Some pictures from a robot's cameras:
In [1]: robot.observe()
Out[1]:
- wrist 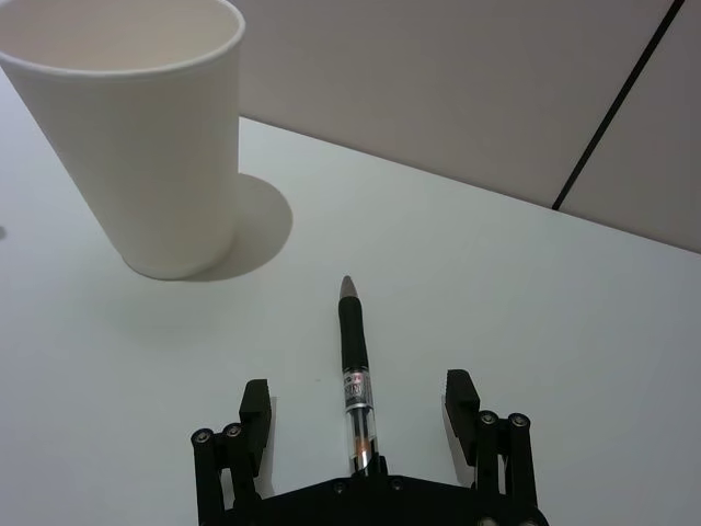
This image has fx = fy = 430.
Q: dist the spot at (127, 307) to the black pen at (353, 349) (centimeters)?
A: 11.8 centimeters
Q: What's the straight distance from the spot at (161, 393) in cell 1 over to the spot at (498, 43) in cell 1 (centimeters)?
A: 25.2 centimeters
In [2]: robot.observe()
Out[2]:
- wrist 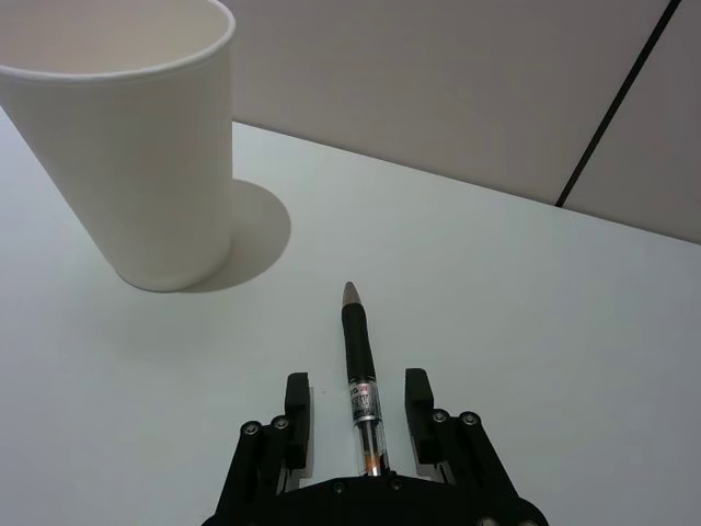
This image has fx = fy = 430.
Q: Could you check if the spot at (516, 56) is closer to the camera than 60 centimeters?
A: Yep
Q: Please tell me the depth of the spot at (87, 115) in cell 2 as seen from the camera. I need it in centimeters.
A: 13.3 centimeters
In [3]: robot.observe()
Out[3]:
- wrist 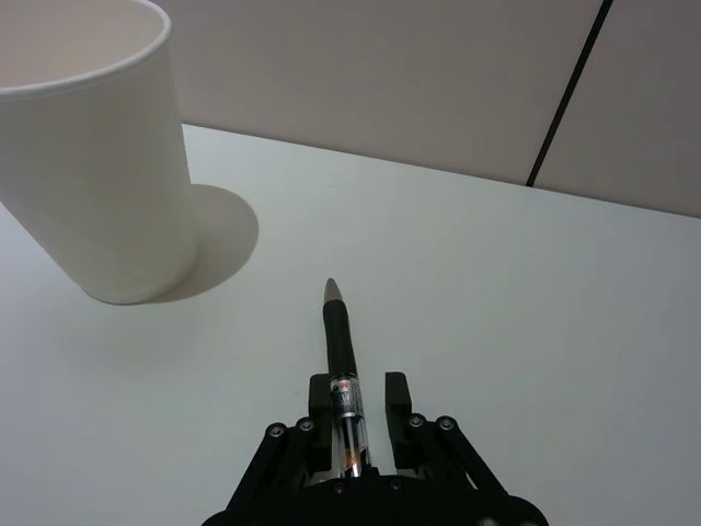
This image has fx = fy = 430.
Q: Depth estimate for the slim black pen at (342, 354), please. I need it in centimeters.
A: 17.7 centimeters
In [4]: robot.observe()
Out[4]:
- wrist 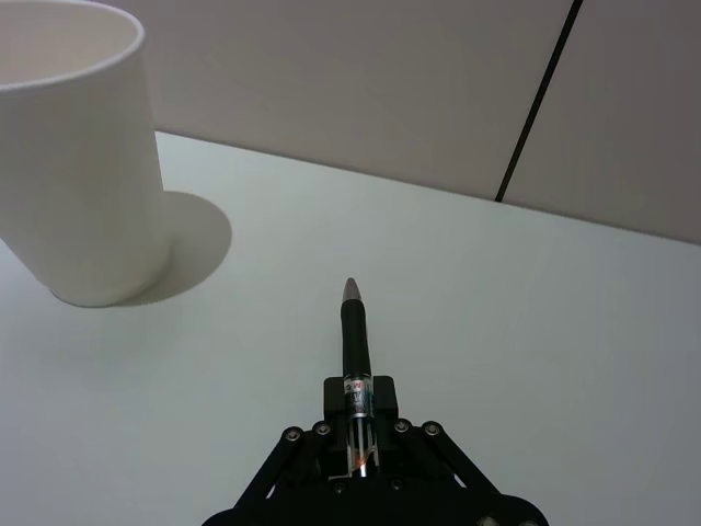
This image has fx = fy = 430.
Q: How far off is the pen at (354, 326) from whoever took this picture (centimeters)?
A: 17.9 centimeters
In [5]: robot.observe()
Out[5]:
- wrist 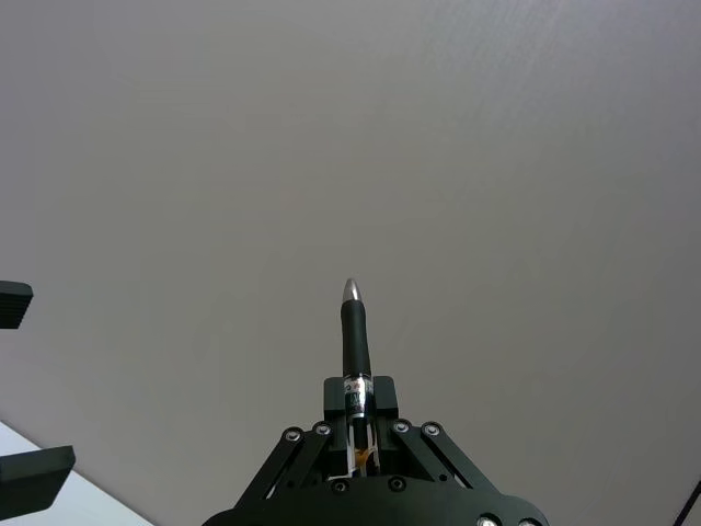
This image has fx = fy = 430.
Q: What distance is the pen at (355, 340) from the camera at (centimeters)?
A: 17.5 centimeters
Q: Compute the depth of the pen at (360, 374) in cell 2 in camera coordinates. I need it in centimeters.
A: 18.5 centimeters
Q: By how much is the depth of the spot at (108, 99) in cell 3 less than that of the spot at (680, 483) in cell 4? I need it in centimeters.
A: 4.9 centimeters
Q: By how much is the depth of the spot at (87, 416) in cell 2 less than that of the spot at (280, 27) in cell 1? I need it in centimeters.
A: 9.2 centimeters
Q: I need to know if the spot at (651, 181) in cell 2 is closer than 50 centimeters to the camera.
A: Yep
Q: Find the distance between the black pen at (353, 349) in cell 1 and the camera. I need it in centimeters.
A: 19.9 centimeters
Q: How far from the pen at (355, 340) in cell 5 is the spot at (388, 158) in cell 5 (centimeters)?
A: 17.7 centimeters
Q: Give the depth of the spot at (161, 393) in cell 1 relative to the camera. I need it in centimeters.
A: 19.5 centimeters
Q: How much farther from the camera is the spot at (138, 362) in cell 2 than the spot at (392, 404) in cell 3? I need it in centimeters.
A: 4.2 centimeters
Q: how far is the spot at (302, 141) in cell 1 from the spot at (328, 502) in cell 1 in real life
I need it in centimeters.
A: 26.3 centimeters
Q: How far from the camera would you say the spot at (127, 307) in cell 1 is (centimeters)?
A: 21.9 centimeters
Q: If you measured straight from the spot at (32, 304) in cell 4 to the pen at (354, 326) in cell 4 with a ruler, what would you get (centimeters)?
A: 17.0 centimeters
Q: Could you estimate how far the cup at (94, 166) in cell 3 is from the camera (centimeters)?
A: 14.7 centimeters
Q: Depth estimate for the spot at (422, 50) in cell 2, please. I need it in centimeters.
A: 24.8 centimeters
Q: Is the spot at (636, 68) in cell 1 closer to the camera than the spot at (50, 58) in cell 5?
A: Yep
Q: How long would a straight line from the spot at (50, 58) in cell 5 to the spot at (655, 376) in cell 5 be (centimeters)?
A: 51.3 centimeters
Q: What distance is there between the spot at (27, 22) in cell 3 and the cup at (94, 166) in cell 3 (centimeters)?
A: 8.2 centimeters
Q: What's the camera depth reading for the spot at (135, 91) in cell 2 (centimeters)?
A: 13.1 centimeters
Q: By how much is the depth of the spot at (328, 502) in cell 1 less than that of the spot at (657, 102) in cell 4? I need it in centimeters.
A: 11.9 centimeters
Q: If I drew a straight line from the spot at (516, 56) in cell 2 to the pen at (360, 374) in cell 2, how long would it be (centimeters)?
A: 18.9 centimeters
